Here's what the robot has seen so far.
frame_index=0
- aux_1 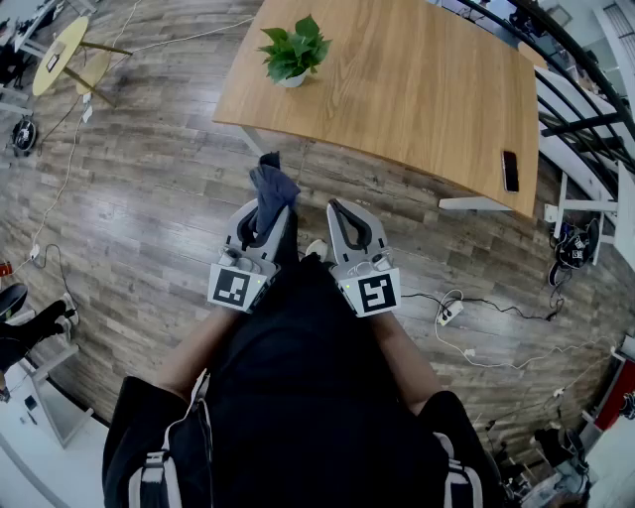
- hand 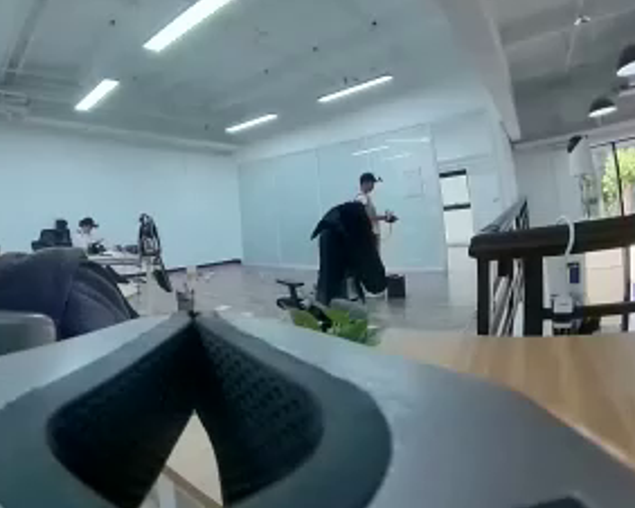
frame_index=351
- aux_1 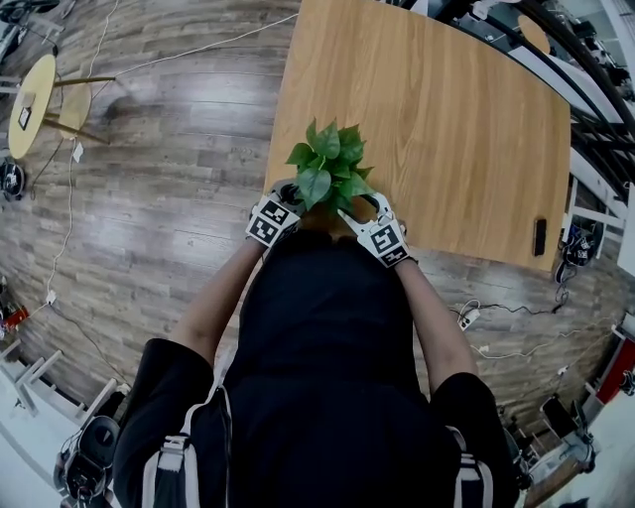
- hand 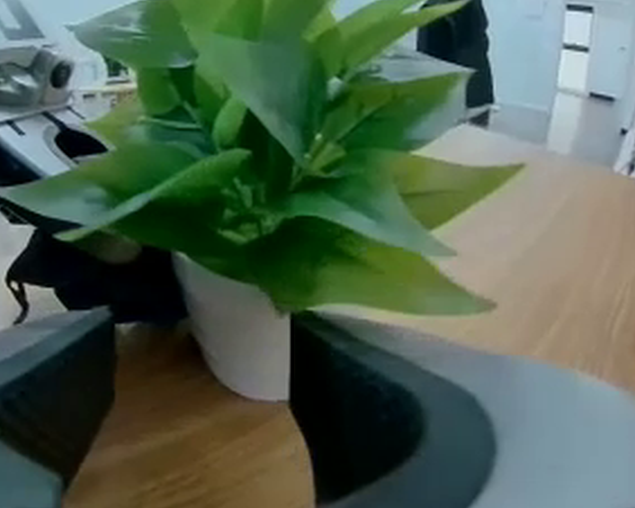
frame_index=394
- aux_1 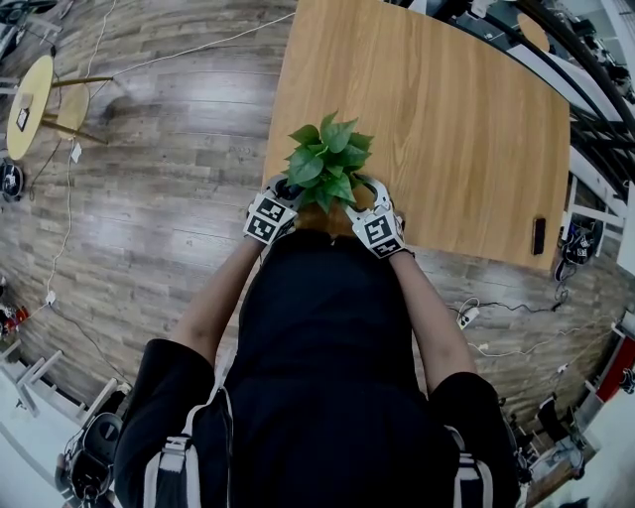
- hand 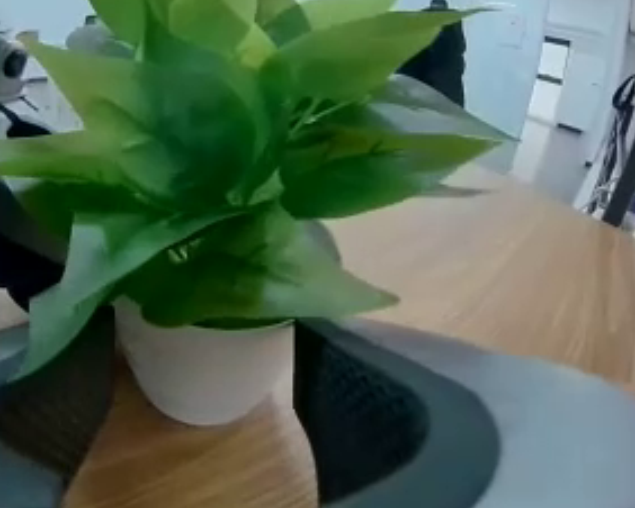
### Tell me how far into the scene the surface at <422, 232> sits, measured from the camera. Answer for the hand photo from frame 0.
approx. 18.1 feet

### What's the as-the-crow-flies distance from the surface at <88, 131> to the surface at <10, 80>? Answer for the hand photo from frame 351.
approx. 0.2 feet

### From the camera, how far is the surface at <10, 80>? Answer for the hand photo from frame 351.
approx. 0.4 feet

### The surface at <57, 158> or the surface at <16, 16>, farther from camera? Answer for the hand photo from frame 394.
the surface at <16, 16>

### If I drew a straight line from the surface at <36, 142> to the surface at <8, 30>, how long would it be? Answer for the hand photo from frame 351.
approx. 0.2 feet

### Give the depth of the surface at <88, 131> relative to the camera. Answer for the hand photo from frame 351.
approx. 0.6 feet

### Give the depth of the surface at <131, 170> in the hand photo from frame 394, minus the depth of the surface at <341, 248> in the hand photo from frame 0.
-7.6 feet

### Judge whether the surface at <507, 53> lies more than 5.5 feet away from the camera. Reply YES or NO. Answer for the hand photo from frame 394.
YES

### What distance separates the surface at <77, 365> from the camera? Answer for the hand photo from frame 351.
approx. 0.3 feet

